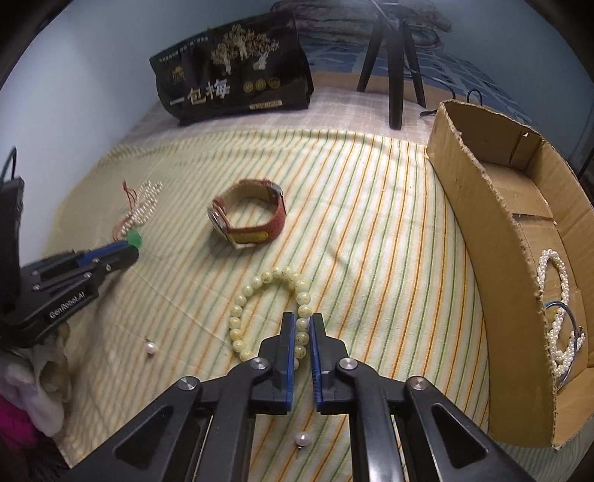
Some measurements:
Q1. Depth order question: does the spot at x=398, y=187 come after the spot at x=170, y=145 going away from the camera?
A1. no

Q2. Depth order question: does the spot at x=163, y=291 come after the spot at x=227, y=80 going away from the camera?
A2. no

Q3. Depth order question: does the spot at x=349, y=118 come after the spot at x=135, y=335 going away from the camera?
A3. yes

